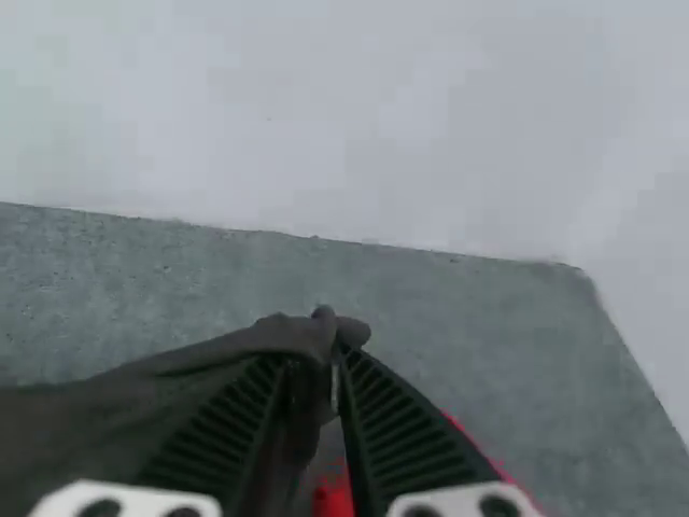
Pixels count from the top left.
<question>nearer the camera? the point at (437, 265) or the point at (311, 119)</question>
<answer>The point at (311, 119).</answer>
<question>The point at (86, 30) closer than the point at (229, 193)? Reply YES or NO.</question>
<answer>YES.</answer>
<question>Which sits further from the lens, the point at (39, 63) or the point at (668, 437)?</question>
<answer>The point at (668, 437).</answer>
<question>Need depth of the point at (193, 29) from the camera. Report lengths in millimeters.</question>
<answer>Approx. 380 mm.</answer>
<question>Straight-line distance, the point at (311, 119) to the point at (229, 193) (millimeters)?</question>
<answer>Approx. 117 mm.</answer>
